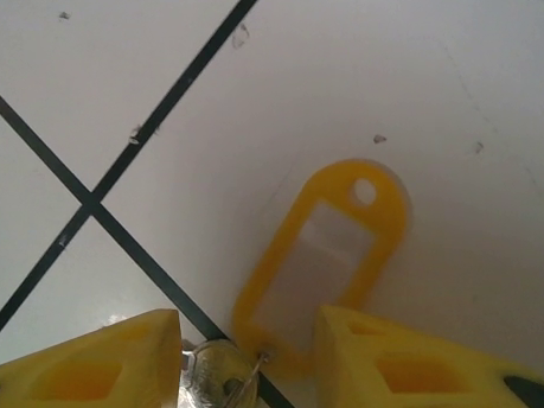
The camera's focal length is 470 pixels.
**Question:** Shifting my gaze from the small silvery key at 216,386 to the yellow tag at 331,249 in this shot, do my eyes move right or left?
**Answer:** right

**Question:** After img = np.flipud(img), which side of the small silvery key at 216,386 is the yellow tag at 331,249 on, right or left?
**Answer:** right

